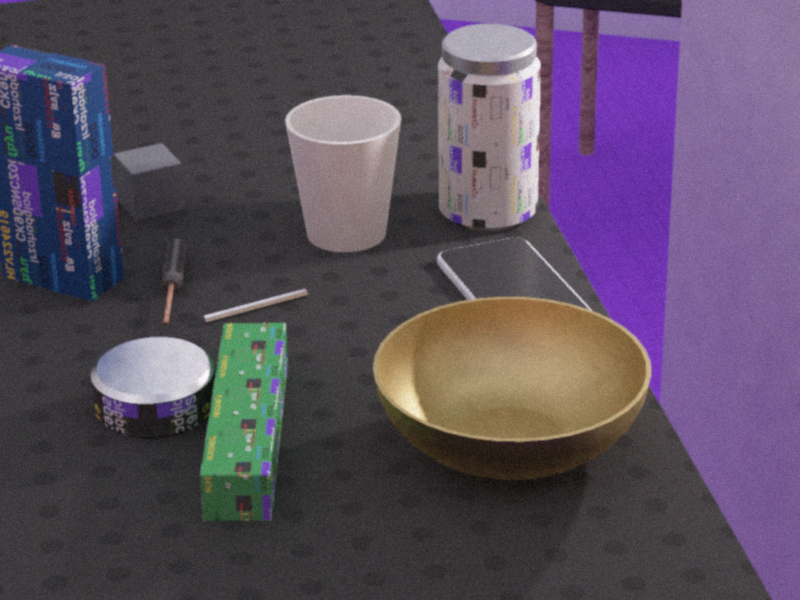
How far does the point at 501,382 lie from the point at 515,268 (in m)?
0.172

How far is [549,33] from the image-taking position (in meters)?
3.277

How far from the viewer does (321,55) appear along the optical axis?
2.027 m

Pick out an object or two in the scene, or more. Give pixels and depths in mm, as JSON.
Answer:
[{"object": "cup", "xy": [344, 170], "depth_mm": 1636}, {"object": "screwdriver", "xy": [173, 271], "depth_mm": 1626}]

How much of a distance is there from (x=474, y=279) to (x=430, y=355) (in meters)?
0.159

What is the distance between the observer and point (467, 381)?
4.873 ft

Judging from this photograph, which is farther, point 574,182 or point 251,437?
point 574,182

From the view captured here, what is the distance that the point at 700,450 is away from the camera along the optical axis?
2.431 meters

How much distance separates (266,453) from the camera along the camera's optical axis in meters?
1.370

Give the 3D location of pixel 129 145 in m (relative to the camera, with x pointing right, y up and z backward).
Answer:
(-0.236, 0.135, -1.859)

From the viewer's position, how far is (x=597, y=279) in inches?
133.37

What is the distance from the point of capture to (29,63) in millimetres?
1564

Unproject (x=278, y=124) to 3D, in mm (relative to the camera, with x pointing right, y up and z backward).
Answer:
(-108, 156, -1893)

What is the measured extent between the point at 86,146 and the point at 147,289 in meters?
0.131

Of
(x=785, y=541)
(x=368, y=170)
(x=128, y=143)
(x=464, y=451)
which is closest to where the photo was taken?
(x=464, y=451)

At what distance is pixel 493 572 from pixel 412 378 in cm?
19.2

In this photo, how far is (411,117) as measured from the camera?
190.2cm

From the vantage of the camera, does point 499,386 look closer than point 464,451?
No
